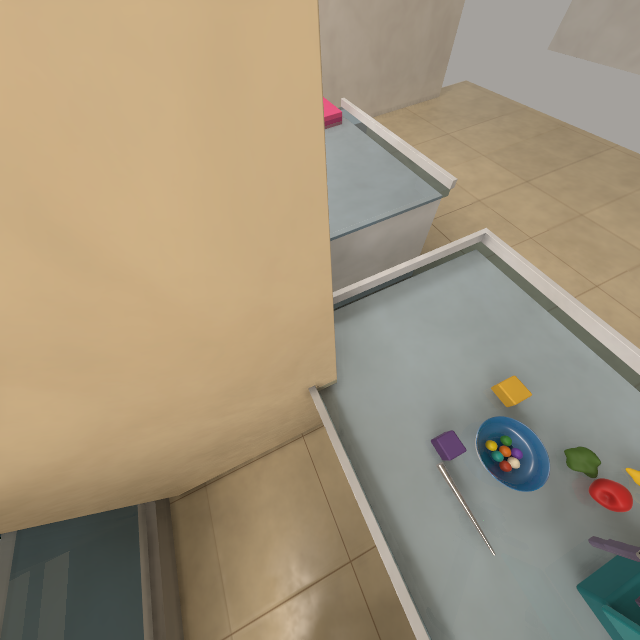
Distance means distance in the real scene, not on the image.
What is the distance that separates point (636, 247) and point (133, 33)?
3270 millimetres

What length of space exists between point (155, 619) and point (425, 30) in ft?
17.955

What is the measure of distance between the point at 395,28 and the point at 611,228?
10.206 ft

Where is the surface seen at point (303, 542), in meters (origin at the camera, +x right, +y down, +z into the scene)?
(-0.083, 1.115, 1.220)

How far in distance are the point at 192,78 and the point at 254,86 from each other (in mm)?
39

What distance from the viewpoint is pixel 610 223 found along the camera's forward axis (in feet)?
6.963

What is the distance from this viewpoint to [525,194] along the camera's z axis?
7.850 feet

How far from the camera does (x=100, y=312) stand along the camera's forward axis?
0.256m

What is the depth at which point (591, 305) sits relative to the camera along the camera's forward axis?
174.8 cm

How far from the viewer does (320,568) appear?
3.833 ft

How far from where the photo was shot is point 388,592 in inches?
43.76

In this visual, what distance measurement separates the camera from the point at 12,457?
1.296 feet

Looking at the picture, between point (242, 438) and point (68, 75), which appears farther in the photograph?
point (242, 438)

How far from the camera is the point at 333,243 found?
1328 millimetres

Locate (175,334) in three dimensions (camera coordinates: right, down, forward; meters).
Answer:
(-0.196, 0.020, 0.330)

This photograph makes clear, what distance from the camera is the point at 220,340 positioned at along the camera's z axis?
384mm

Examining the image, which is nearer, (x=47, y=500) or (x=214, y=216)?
(x=214, y=216)

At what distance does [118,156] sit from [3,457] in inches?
21.07

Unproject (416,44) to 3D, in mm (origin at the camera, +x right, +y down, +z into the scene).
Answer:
(1185, -3383, 2989)

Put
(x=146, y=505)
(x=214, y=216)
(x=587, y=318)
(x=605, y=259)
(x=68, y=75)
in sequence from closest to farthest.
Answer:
(x=68, y=75)
(x=214, y=216)
(x=587, y=318)
(x=146, y=505)
(x=605, y=259)

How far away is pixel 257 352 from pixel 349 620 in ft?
4.694

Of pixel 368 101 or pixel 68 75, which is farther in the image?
pixel 368 101

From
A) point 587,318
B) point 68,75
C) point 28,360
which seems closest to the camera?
point 68,75
